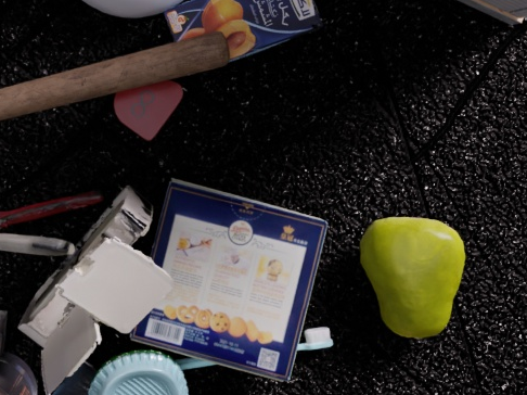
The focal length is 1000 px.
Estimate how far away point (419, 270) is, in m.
0.85
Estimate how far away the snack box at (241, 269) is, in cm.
87.8
